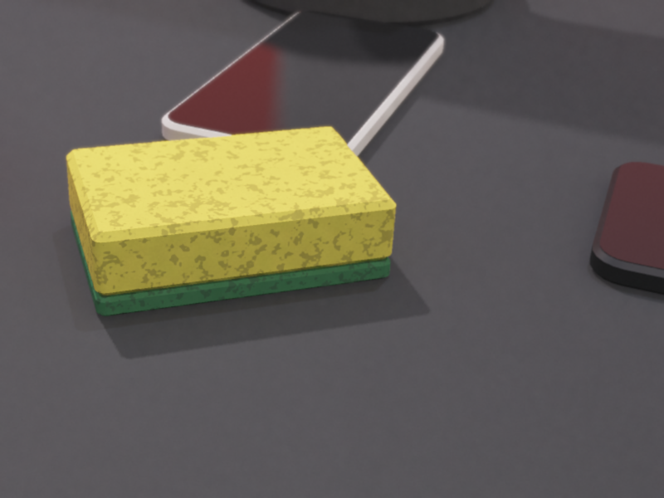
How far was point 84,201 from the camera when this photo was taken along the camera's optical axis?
0.989 ft

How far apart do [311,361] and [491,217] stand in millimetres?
102

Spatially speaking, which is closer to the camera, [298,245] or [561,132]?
[298,245]

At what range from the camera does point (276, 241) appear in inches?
11.89

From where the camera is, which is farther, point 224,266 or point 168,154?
point 168,154

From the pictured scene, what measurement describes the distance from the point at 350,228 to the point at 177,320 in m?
0.054

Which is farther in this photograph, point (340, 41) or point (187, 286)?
point (340, 41)

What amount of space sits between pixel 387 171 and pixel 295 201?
0.085 meters

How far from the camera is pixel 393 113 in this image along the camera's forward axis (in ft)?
1.409

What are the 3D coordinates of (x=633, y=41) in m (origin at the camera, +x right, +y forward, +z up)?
(0.143, 0.520, 0.098)

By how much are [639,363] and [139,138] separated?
197 mm

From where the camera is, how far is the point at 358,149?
38.9cm

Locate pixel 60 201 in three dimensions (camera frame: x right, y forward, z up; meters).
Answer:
(-0.087, 0.352, 0.015)

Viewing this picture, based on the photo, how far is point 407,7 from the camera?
1.678 ft

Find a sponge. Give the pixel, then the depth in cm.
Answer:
[226, 218], 29.5 cm

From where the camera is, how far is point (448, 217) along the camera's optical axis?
35.7 cm

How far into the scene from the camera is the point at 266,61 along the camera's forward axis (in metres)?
0.448

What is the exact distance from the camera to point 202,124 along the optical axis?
390mm
